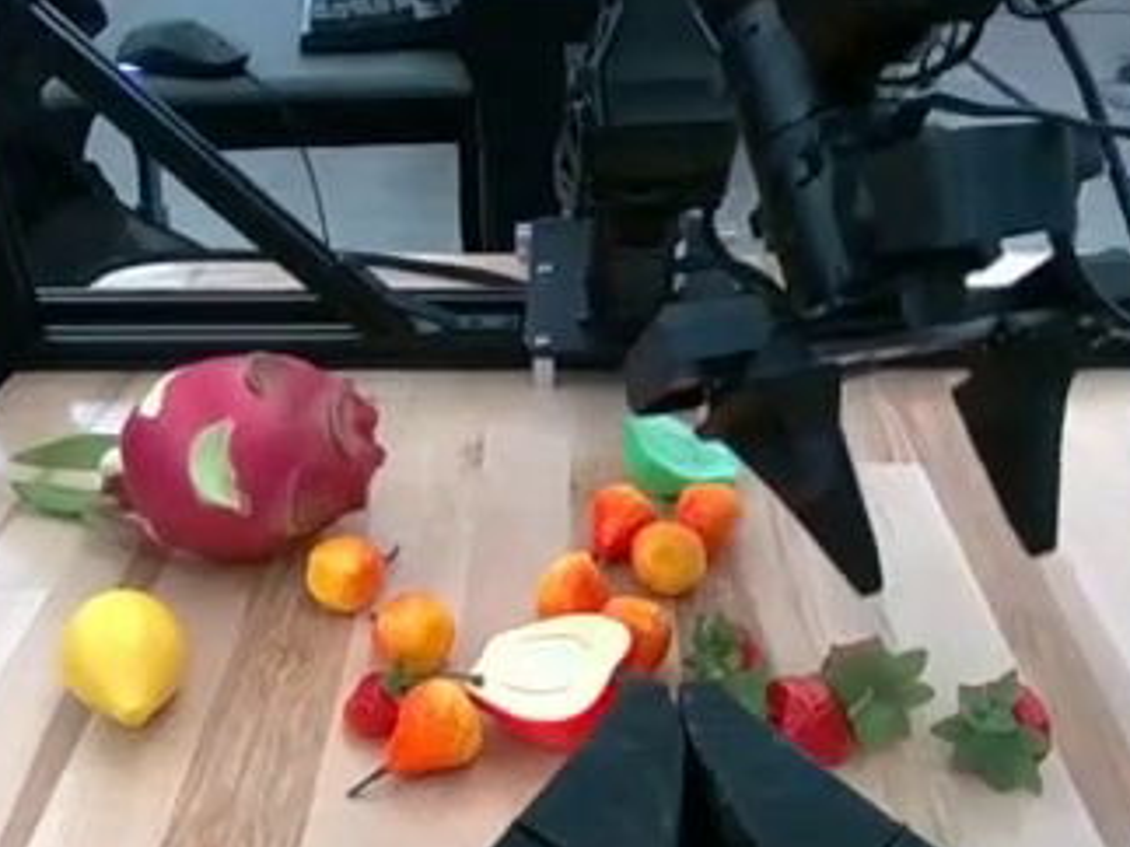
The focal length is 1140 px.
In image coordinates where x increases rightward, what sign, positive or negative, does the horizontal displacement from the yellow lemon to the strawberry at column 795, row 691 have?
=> positive
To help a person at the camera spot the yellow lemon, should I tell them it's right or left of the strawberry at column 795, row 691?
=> left
